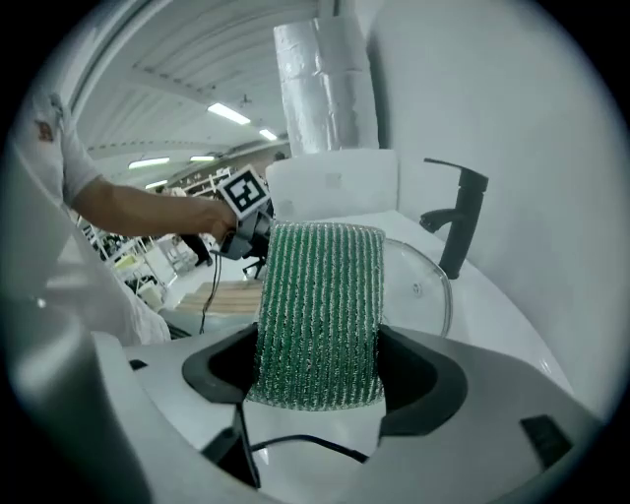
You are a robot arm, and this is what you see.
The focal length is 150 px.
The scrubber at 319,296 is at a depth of 9.6 cm.
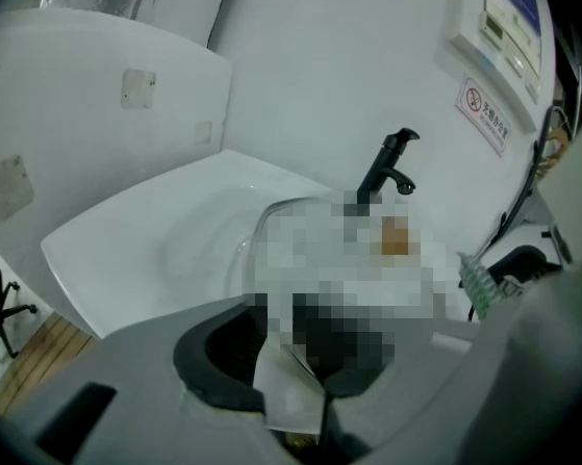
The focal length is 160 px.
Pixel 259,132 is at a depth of 35.6 cm.
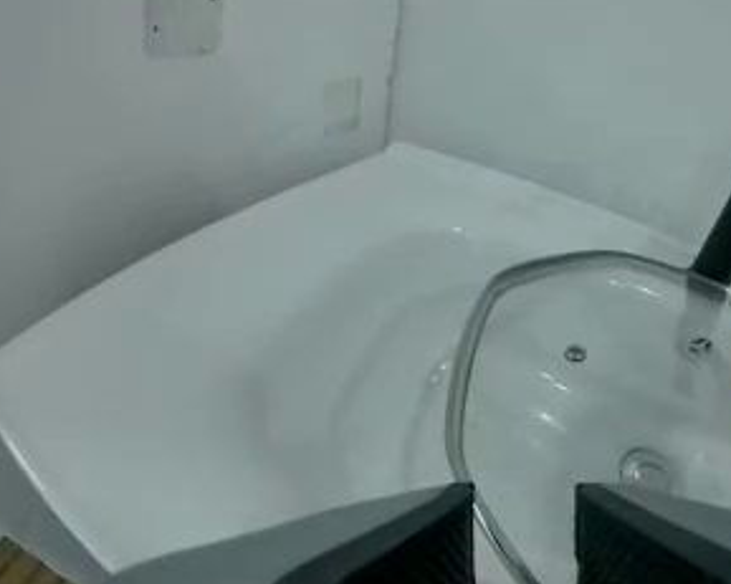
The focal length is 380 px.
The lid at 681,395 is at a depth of 23.7 cm.
